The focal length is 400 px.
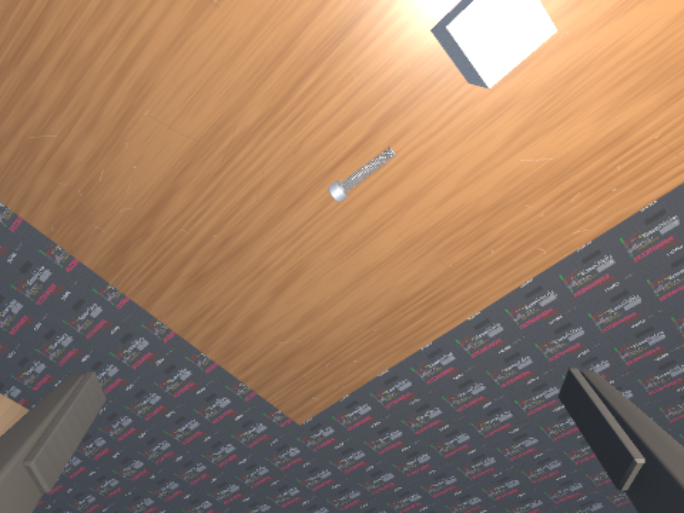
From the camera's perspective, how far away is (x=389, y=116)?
36.5 centimetres

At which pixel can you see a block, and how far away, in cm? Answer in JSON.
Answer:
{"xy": [492, 36], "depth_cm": 28.8}

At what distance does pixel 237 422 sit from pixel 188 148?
1279mm

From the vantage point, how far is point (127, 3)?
321 millimetres

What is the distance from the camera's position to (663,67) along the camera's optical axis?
350 millimetres

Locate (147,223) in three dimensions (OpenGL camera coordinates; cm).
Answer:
(-20.6, 3.5, -41.1)

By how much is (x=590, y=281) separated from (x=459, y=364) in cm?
44.9

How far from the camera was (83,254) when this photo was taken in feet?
1.401

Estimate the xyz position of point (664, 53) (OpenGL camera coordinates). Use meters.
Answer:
(0.270, 0.170, -0.345)

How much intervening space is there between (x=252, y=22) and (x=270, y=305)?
0.285m

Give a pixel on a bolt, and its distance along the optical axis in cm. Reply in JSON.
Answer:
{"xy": [359, 175], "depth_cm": 37.6}

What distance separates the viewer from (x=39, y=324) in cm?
121.1

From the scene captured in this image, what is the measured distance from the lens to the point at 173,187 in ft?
1.290

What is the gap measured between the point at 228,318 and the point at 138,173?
0.189m

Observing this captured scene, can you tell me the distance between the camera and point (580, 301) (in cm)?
118.6

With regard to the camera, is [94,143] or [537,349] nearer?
[94,143]

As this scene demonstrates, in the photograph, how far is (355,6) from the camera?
1.067 feet
